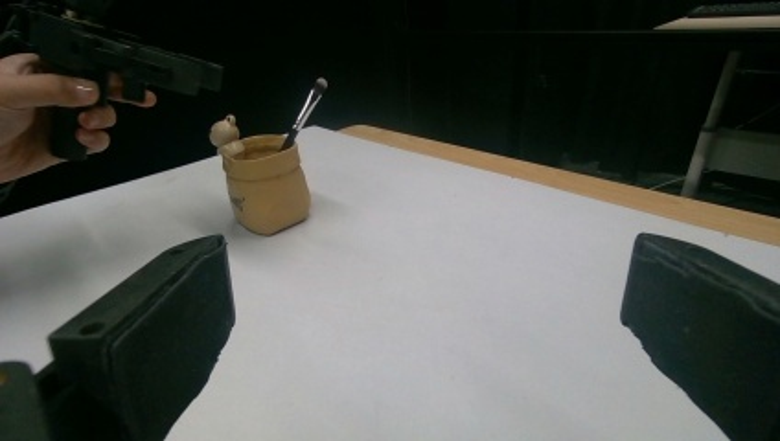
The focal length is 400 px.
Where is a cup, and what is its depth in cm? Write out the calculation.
Pixel: (263, 171)
Opposite edges: (228, 194), (303, 174)
Apparent size = √((303 − 228)² + (194 − 174)²) = 78 px
True size ≈ 7.2 cm
Distance = focal length × true size / apparent size = 400 × 7.2 / 78 = 36.9 cm
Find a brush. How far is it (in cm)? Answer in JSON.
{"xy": [291, 138], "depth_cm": 38.7}
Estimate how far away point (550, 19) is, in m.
1.393
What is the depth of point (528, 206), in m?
0.394
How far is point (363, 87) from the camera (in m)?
1.521
